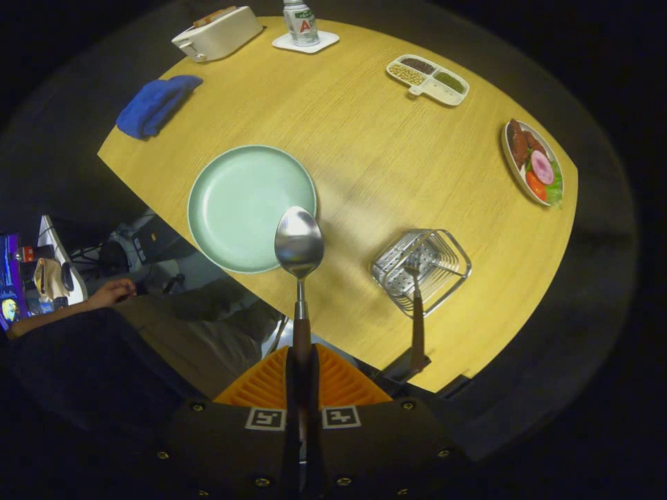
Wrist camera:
the pale green plate at [243, 201] observed depth:
31.6 cm
the fork at [415, 305] camera distance:
23.5 cm
greater camera distance (the spot at [133, 178], the spoon at [299, 243]):
The spot at [133, 178]
closest between the spot at [265, 103] and the spot at [194, 324]:
The spot at [265, 103]
viewer distance to the spot at [466, 205]:
31.5 cm
the pale green plate at [243, 201] → the spoon at [299, 243] length:
19.4 cm
proximity winner the spot at [321, 383] vs the spot at [257, 176]:
The spot at [321, 383]
